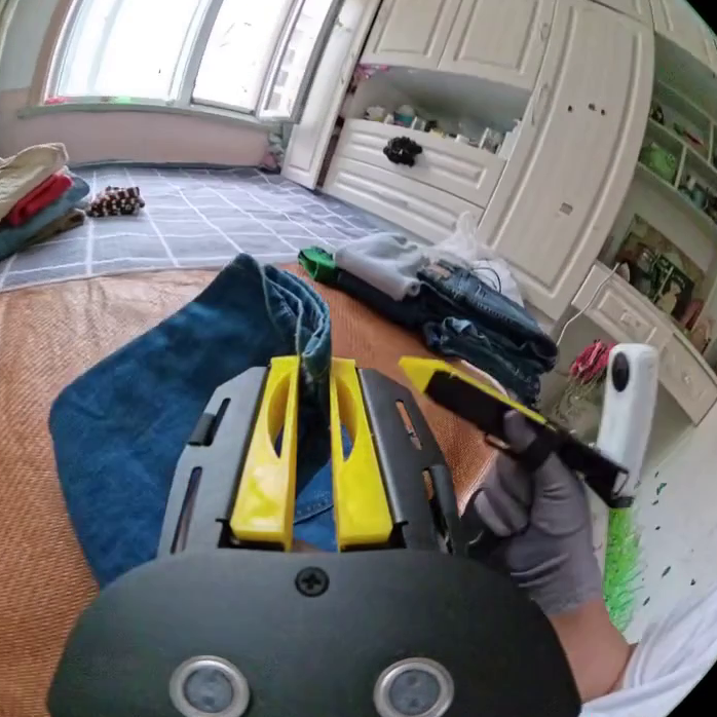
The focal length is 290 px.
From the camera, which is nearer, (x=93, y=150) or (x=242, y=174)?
(x=93, y=150)

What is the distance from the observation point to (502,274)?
71.15 inches

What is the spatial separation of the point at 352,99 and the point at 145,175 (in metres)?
2.328

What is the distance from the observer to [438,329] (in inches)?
46.08

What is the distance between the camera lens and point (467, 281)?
1412mm

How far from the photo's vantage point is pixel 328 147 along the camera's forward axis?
2666 millimetres

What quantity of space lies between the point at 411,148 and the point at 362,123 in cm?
75.1

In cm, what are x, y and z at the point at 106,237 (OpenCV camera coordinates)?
(-109.4, -54.6, 89.1)

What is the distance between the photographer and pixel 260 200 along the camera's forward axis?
220.4 cm

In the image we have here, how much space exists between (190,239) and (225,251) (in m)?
0.206

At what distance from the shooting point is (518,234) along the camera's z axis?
194.4 centimetres

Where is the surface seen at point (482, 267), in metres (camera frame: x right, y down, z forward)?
(0.813, -0.578, 1.751)

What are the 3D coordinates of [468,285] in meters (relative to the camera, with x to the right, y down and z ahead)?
(0.554, -0.358, 1.370)

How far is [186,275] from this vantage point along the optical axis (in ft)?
2.976

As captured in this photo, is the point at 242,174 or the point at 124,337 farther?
the point at 242,174

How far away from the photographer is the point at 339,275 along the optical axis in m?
1.229

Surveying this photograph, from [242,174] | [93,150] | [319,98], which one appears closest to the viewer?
[93,150]

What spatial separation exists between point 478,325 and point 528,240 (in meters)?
1.307

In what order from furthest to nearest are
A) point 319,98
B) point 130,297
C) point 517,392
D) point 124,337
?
point 319,98
point 517,392
point 130,297
point 124,337

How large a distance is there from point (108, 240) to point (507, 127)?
339.3cm

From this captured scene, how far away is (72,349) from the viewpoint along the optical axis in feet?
1.521

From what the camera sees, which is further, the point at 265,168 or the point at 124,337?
the point at 265,168

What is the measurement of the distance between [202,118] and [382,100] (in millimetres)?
2094
